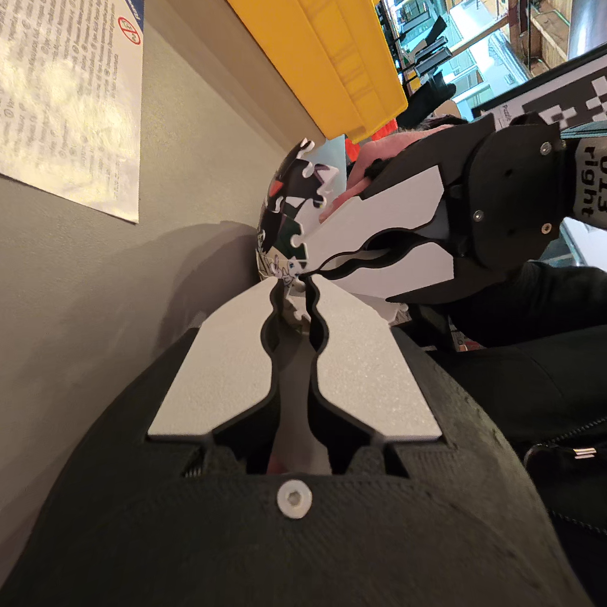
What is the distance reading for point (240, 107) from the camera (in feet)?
0.722

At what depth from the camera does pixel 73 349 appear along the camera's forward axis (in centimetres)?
9.5

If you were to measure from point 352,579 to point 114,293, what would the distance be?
11.6 centimetres

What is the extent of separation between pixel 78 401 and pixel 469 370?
1.136ft

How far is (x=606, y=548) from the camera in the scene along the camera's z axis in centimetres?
20.6

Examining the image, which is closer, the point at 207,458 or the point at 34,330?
the point at 207,458

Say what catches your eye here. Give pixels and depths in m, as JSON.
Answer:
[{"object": "partly built puzzle ball", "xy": [283, 197], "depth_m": 0.128}, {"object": "yellow crate", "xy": [323, 54], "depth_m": 0.277}]

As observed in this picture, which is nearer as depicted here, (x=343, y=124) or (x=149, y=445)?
(x=149, y=445)

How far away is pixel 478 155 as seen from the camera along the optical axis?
13.8cm

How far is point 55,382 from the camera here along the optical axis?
0.291 ft

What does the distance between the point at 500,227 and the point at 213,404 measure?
0.164 m

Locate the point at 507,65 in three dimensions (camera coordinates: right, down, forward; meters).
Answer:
(3.448, -4.049, 4.898)

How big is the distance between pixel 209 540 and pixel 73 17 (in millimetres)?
200

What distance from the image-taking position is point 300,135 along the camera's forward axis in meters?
0.307

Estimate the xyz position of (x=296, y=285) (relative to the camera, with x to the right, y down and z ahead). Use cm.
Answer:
(-0.4, -0.9, 14.3)

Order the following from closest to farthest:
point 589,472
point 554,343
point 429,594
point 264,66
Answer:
1. point 429,594
2. point 589,472
3. point 264,66
4. point 554,343

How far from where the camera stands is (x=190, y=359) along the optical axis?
0.081 m

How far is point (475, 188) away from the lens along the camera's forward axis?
143 millimetres
